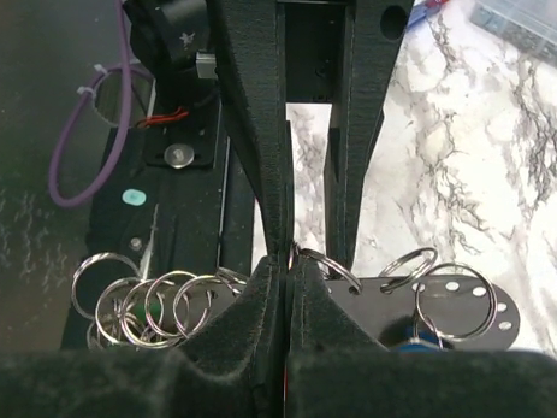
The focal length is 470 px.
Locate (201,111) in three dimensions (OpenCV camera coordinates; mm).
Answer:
(-82, -105, 514)

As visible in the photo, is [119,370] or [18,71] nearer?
[119,370]

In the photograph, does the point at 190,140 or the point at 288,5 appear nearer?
the point at 288,5

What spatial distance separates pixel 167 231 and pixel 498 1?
0.480 m

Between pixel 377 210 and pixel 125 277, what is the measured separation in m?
0.243

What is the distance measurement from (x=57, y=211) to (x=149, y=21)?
203 mm

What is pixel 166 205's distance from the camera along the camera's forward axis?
1.539ft

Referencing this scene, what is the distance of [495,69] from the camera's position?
0.552 meters

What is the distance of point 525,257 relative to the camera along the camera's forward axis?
0.437 meters

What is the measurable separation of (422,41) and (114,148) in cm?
39.4

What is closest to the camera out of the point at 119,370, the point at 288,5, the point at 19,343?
the point at 119,370

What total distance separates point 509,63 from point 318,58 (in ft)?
1.578

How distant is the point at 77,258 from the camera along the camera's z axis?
0.444 meters

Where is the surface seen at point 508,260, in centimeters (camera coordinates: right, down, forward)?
(22.0, 4.9, 43.5)

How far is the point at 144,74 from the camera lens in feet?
1.777

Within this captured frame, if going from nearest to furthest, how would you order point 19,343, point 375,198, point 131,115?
point 19,343
point 375,198
point 131,115

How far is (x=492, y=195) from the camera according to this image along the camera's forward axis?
46.9 centimetres

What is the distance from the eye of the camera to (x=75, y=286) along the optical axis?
426 mm

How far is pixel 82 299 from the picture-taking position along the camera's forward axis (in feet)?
1.396

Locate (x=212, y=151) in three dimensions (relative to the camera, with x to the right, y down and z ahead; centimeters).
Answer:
(-6.7, -6.0, 49.2)

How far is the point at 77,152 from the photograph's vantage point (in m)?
0.499

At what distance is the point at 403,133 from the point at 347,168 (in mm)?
386

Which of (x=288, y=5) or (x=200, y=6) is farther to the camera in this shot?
(x=200, y=6)
